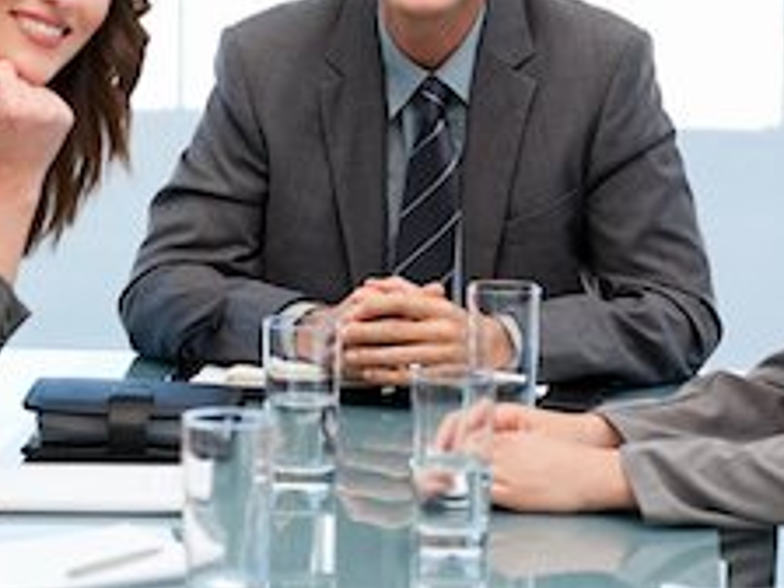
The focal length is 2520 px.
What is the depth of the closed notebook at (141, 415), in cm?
259.6
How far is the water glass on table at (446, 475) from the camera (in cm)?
213.5
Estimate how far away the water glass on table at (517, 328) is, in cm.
271.2
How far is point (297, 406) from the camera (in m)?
2.410
